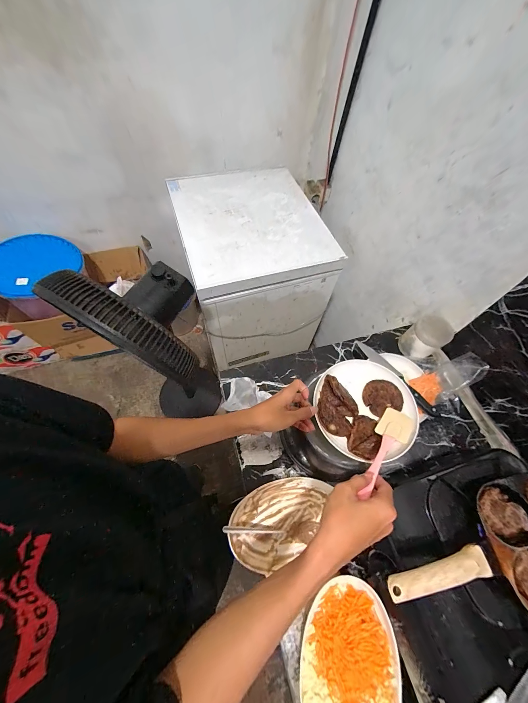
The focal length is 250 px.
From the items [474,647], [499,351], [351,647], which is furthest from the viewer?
[499,351]

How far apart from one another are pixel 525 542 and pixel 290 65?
1344mm

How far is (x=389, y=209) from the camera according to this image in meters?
0.751

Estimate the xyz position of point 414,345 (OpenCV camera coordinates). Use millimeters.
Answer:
(416, -16, 702)

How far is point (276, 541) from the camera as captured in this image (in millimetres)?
507

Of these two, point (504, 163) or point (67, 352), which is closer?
point (504, 163)

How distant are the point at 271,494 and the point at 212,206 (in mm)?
854

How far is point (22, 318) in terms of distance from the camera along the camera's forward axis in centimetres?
100.5

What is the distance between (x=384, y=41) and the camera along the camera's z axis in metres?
0.601

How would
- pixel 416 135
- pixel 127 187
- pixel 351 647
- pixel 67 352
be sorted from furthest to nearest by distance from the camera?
pixel 67 352 → pixel 127 187 → pixel 416 135 → pixel 351 647

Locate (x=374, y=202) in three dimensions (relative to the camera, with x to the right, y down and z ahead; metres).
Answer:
(0.349, -0.472, 0.802)

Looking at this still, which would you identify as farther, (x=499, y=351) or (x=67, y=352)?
(x=67, y=352)

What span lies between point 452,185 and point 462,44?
0.768 ft

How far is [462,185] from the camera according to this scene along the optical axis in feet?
1.766

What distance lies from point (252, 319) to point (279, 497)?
1.838ft

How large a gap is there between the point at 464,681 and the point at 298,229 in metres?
0.988

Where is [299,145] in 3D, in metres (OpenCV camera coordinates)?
(0.144, -0.841, 1.036)

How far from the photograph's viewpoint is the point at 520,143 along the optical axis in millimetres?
437

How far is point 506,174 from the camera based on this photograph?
45.8cm

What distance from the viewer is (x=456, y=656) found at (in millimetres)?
373

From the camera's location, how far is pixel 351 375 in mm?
520

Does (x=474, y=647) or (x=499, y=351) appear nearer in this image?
(x=474, y=647)

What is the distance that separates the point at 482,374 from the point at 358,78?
34.27 inches
